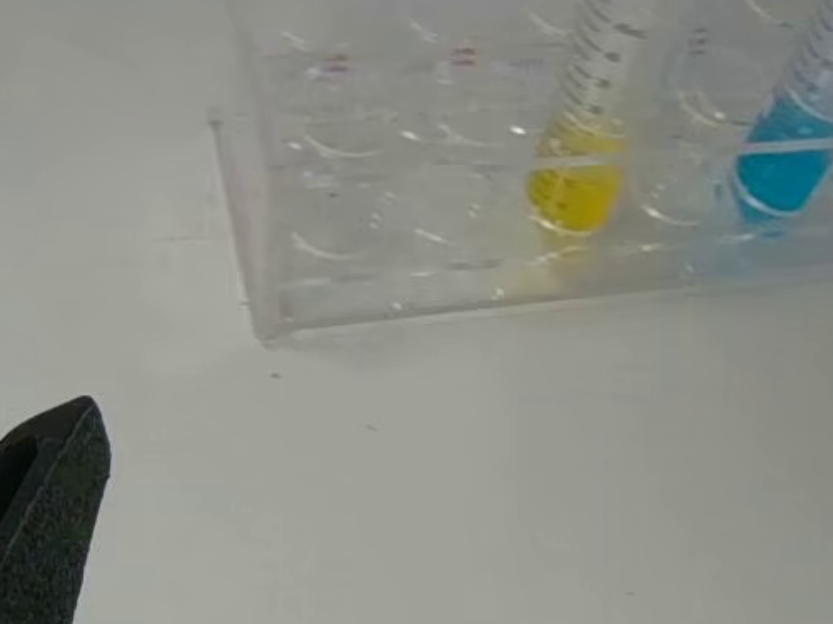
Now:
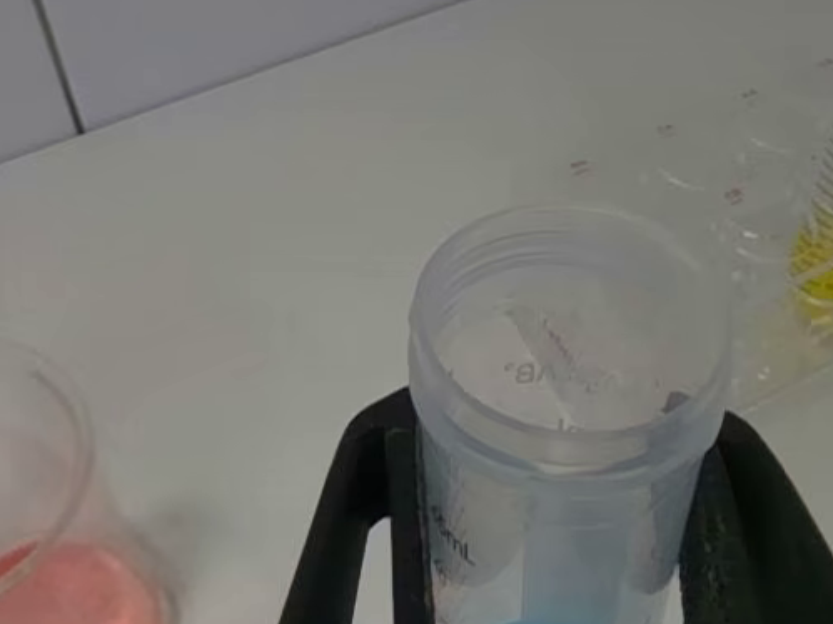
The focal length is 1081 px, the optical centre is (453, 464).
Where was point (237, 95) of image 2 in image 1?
out of view
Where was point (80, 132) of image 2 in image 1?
out of view
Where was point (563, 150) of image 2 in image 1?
out of view
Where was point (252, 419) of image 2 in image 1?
out of view
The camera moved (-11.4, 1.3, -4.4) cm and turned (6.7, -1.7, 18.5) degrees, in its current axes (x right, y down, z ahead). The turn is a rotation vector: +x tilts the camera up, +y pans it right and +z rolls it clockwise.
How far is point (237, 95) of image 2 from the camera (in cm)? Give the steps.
Match in image 1: out of view, so can't triangulate
Estimated depth ≈ 48.8 cm
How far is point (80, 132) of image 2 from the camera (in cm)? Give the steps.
Match in image 1: out of view, so can't triangulate
Estimated depth ≈ 47.7 cm
